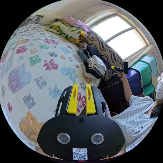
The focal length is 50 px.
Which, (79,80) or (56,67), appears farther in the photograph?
(79,80)

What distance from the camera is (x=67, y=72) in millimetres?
541

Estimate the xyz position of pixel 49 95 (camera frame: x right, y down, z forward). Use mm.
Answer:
(-262, 99, 312)

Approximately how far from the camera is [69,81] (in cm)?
51.6

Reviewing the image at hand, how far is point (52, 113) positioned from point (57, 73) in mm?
366

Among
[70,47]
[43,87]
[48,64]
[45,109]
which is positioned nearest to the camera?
[45,109]

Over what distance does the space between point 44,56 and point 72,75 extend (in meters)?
0.419

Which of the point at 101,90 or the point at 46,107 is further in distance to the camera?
the point at 101,90

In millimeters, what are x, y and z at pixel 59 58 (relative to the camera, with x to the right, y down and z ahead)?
(-302, -324, 539)

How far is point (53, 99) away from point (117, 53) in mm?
1753

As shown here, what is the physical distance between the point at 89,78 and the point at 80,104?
496 millimetres

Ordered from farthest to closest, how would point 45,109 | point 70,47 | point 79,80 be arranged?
point 70,47
point 79,80
point 45,109

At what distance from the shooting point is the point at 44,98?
0.912 ft

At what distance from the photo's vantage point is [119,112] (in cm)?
90.0

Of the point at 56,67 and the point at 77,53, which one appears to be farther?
the point at 77,53

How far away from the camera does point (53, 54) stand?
48.4cm

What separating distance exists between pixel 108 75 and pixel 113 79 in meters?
0.192

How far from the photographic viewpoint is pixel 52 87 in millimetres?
359

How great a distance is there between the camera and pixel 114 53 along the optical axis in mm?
1008

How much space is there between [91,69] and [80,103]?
51.0 cm

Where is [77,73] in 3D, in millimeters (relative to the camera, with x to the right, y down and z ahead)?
(-77, -142, 661)

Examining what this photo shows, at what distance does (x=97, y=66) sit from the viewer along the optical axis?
0.670m

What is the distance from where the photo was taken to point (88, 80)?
79.9 cm
